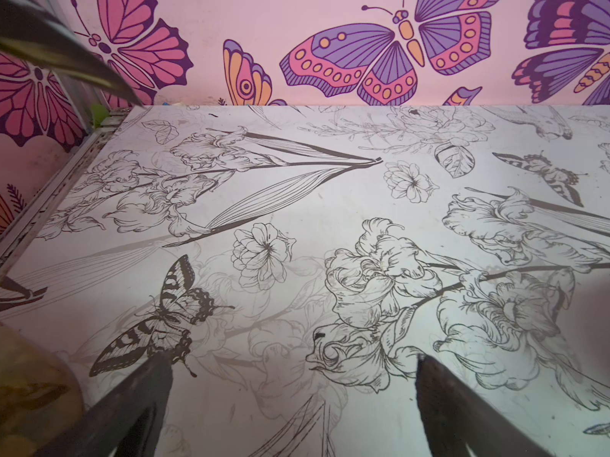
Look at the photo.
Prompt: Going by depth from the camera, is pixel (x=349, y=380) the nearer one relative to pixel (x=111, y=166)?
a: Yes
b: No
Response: a

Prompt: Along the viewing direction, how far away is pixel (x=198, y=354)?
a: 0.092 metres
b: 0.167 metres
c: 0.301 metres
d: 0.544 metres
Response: b

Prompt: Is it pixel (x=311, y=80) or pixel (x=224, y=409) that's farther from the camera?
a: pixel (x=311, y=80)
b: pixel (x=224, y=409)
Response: a

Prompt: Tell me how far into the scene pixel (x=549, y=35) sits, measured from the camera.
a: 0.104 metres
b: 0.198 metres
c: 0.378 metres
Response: c

